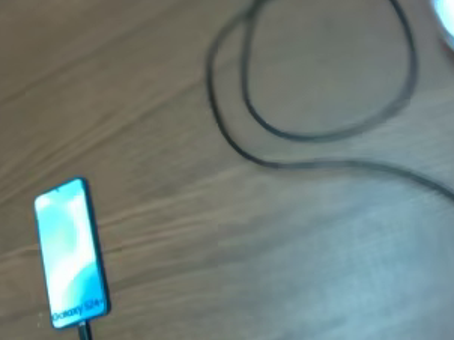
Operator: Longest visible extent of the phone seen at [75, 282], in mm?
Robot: About 161 mm.
